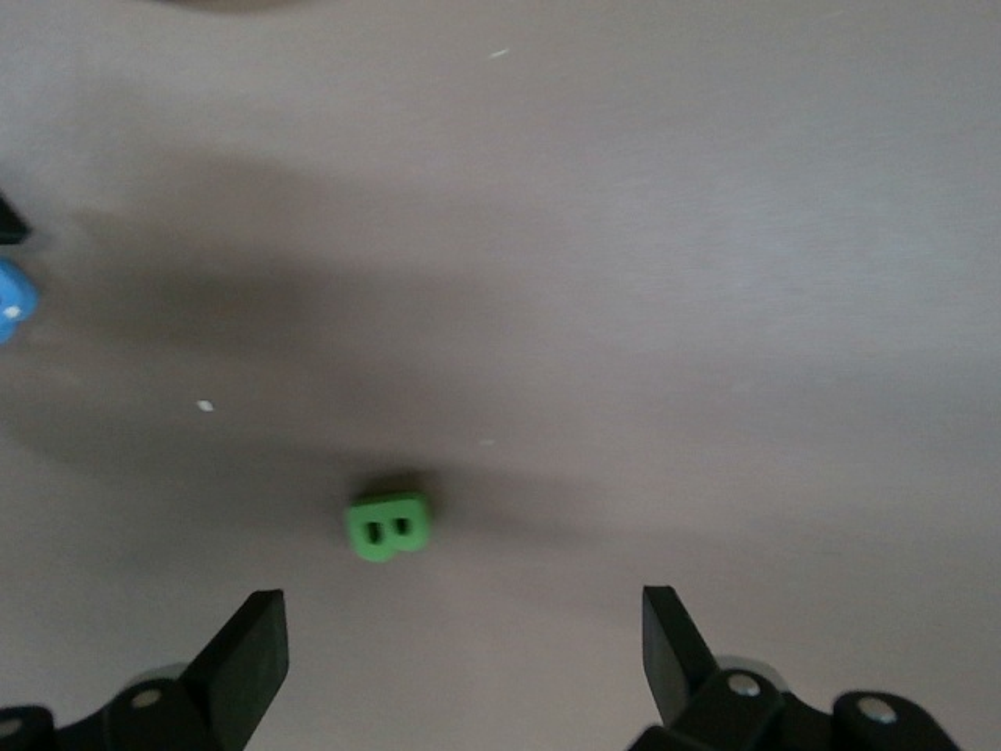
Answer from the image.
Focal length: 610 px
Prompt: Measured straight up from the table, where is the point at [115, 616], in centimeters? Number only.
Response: 0

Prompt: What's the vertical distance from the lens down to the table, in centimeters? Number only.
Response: 24

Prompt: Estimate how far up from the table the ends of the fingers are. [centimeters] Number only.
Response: 8

